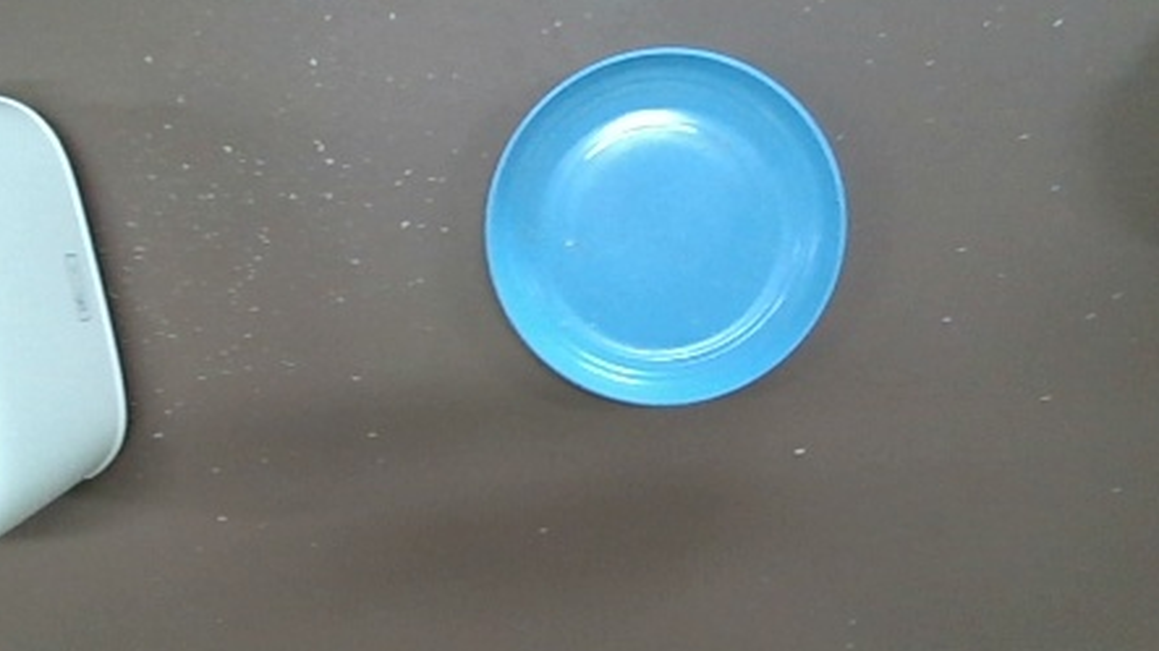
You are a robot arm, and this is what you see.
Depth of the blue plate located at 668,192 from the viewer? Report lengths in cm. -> About 57.3 cm
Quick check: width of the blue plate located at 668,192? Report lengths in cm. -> About 19.7 cm
